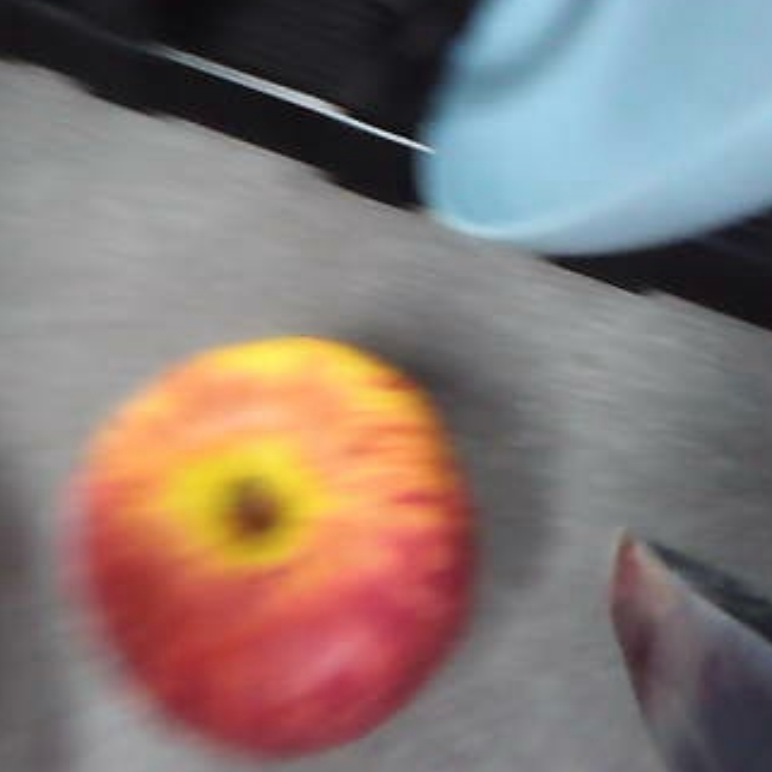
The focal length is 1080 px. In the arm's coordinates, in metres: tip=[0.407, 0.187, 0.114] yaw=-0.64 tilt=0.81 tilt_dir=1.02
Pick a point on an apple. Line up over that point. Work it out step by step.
Apple: at (275, 551)
Going straight down, the gripper lands at: (259, 613)
Error right in the picture ≈ 0.002 m
Error up in the picture ≈ 0.009 m
Picture right, in the arm's axes = (cos(yaw), sin(yaw)) = (cos(-0.64), sin(-0.64)) = (0.802, -0.597)
Picture up, in the arm's axes = (-sin(yaw), cos(yaw)) = (0.597, 0.802)
Move = error right · picture right + error up · picture up = 0.002 · (0.802, -0.597) + 0.009 · (0.597, 0.802) = (0.007, 0.006) m
Goal = tip + move = (0.407, 0.187) + (0.007, 0.006) = (0.414, 0.193) m
Length of the move = √(0.007² + 0.006²) = 0.009 m
Lined up already (within 0.02 m)? 0.009 < 0.02, so yes
